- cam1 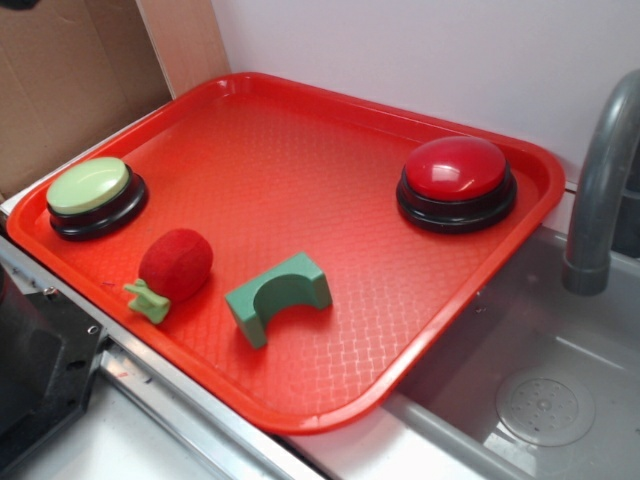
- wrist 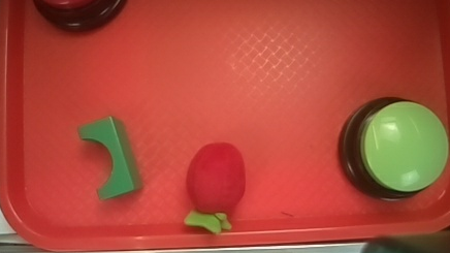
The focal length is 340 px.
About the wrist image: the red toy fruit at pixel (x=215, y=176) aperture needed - 4.3 cm
